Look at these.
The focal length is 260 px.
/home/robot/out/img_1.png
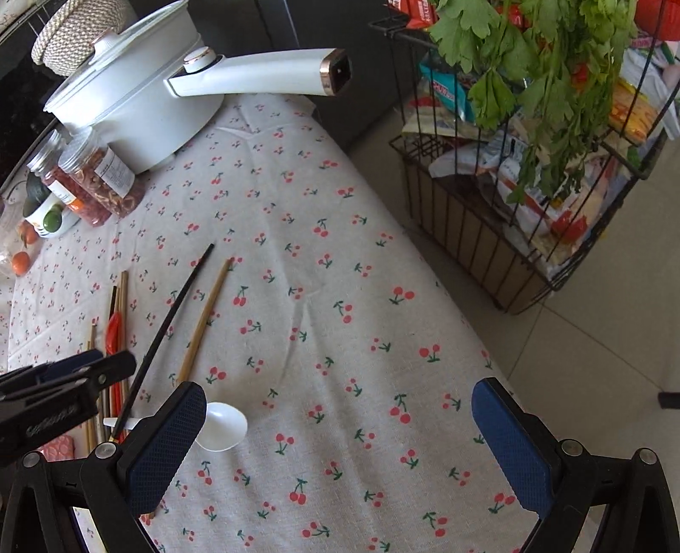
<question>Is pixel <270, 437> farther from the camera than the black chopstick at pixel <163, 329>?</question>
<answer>no</answer>
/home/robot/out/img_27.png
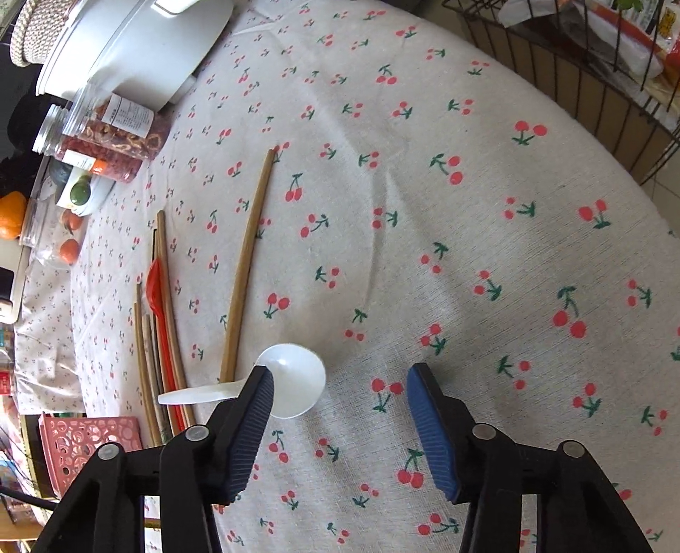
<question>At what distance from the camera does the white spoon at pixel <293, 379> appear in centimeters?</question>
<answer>14</answer>
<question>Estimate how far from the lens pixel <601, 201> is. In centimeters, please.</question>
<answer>9</answer>
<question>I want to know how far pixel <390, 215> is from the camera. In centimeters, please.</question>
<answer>14</answer>
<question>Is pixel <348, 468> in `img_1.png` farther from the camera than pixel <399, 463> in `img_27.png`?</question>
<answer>yes</answer>
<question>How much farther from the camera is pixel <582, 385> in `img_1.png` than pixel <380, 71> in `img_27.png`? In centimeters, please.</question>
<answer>27</answer>
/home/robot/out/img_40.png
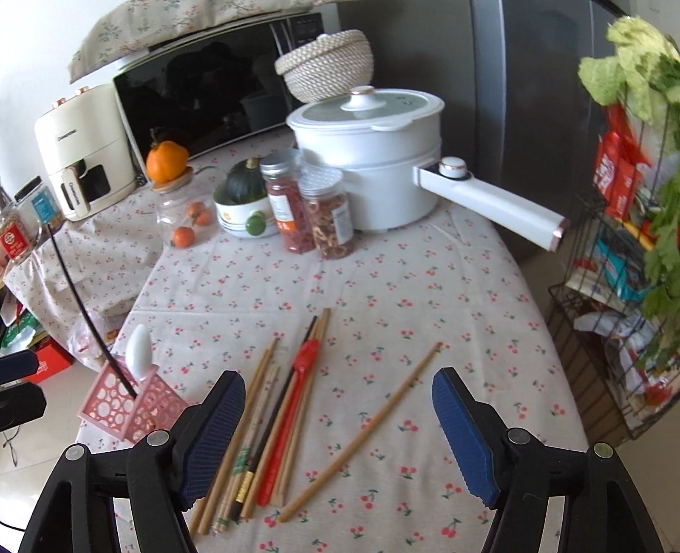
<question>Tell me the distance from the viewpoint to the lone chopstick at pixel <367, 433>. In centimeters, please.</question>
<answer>26</answer>
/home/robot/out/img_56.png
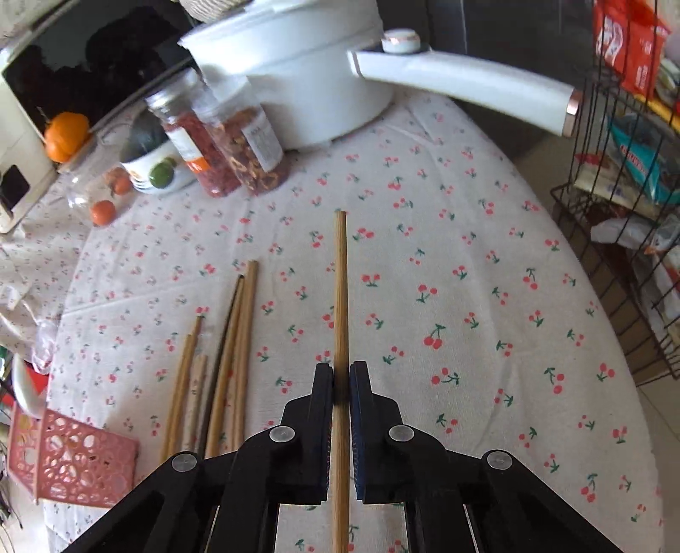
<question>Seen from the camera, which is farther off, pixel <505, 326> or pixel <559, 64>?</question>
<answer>pixel <559, 64></answer>
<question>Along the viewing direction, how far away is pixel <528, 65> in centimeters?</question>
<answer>45</answer>
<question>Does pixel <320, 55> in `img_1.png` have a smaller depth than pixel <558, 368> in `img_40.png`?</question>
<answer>yes</answer>
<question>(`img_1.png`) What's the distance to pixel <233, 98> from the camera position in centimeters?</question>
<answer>38</answer>
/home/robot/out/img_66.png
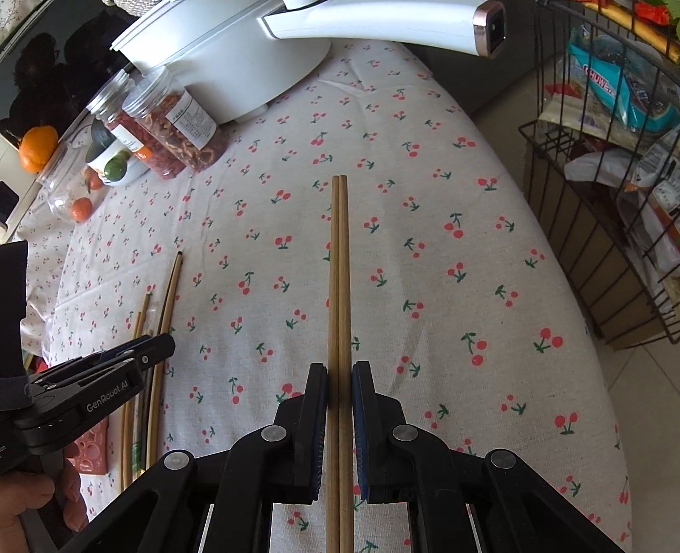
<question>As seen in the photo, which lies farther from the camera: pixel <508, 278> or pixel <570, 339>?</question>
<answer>pixel <508, 278></answer>
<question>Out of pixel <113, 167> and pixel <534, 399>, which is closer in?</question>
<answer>pixel <534, 399></answer>
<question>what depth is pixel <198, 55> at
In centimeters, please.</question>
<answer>21</answer>
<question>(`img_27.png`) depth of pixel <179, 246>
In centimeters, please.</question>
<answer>22</answer>
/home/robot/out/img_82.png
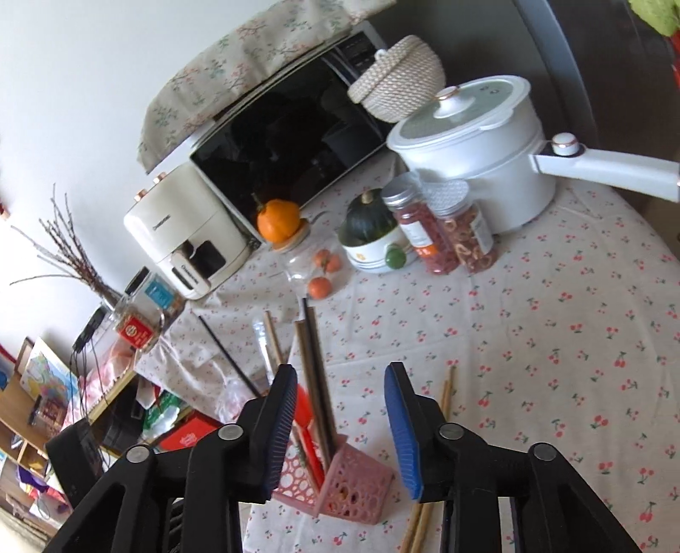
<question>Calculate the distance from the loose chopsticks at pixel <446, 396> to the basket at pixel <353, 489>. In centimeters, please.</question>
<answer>14</answer>
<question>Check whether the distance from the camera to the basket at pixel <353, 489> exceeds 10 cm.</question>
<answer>yes</answer>
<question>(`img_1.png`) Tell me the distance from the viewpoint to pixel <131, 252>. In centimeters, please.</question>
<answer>29</answer>
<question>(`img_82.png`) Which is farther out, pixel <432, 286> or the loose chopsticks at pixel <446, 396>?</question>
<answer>pixel <432, 286></answer>
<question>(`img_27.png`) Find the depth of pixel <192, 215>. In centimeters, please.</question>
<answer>22</answer>
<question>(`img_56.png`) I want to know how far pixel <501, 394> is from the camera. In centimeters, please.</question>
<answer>16</answer>
